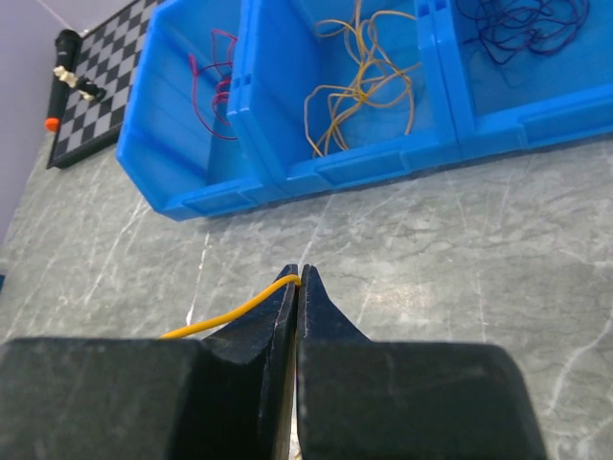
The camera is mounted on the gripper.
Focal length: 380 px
Between the chessboard at (x=117, y=56) and the blue bin at (x=316, y=177), the one more in the foreground is the blue bin.
Behind the spot at pixel (x=527, y=124), at a greater camera distance, sits the spot at pixel (x=114, y=201), by 29.4 cm.
The spot at pixel (x=335, y=394) lies at roughly 3.1 cm from the camera.
The camera is separated from the spot at pixel (x=140, y=367) by 3.2 cm.
From the lens, the spot at pixel (x=449, y=295) is about 28.4 cm away.
From the chessboard at (x=117, y=56) to the spot at pixel (x=140, y=367) it is 76.6 cm.
The actual distance between the blue bin at (x=316, y=177) and the spot at pixel (x=207, y=48) is close to 27.3 cm.
